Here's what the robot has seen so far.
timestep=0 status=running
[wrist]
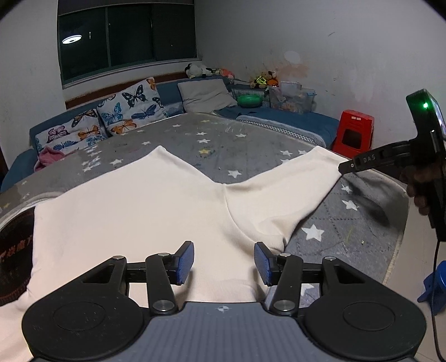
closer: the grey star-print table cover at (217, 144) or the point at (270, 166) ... the point at (270, 166)
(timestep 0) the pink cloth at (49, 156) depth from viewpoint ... 104 cm
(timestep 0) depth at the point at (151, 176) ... 31 cm
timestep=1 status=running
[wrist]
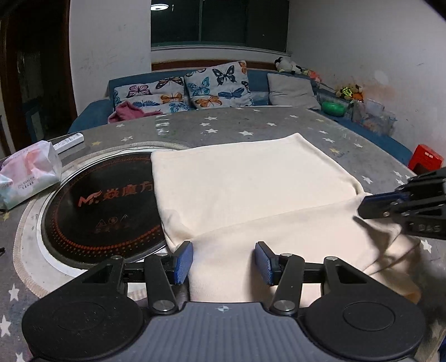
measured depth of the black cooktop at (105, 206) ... 23 cm
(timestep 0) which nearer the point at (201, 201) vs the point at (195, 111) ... the point at (201, 201)
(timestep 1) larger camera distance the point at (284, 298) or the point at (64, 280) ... the point at (64, 280)
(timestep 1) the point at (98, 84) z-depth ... 141 cm
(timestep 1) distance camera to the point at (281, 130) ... 44 cm
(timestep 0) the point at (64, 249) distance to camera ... 19 cm
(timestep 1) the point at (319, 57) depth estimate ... 204 cm
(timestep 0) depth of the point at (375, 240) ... 19 cm
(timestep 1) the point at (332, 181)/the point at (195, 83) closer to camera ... the point at (332, 181)
